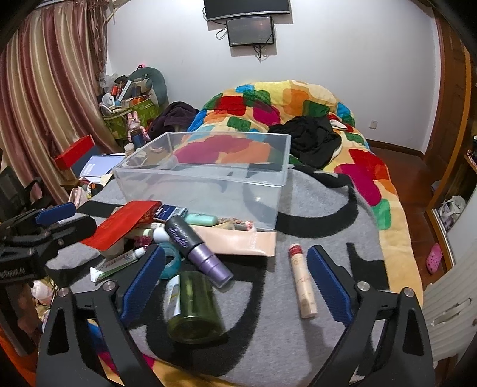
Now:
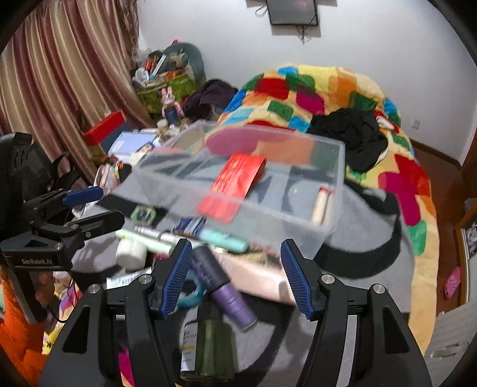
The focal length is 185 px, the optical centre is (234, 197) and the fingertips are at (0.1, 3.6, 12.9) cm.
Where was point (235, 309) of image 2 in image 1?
[210, 266]
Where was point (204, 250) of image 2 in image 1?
[178, 219]
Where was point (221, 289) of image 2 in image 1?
[196, 249]
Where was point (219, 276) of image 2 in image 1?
[193, 239]
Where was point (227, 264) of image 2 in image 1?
[199, 231]
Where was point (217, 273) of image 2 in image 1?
[191, 236]
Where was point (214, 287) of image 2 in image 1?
[189, 248]
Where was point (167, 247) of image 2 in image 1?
[145, 231]
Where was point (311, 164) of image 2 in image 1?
[267, 161]
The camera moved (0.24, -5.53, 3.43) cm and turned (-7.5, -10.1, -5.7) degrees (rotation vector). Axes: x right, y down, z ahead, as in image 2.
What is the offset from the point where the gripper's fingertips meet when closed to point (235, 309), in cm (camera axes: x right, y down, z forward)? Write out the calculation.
In image 1: (210, 266)
Lens distortion: too large to triangulate
Estimated depth ≈ 13.7 cm
Right of the camera ≈ 0.1 cm
Down from the camera ≈ 9.5 cm
Offset = (right, down, depth) − fingertips = (0.1, 9.5, 13.7) − (0.1, 3.6, 12.9) = (0.0, 5.9, 0.8) cm
Would the fingertips close on that exact spot? no
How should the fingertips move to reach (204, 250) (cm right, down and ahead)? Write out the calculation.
In image 1: (178, 219)
Lens distortion: small
Corrected for the turn = (178, 219) rotated by (7.5, 10.1, 5.7) degrees = (212, 190)
Shift in y = 190 − 250 = -60 px
Pixels from centre = 190 − 197 = -7 px
Depth = (focal length × move down − pixels from centre × move ahead) / shift = (185 × (-5.53) − (-7) × 3.43) / (-60) = (-1023.05 − (-24.01)) / (-60) = -999.04 / (-60) = 16.7 cm
Right of the camera ≈ -2.8 cm
Down from the camera ≈ 4.9 cm
Offset = (right, down, depth) − fingertips = (-2.8, 4.9, 16.7) − (0.1, 3.6, 12.9) = (-2.9, 1.3, 3.8) cm
Would the fingertips close on that exact spot? no
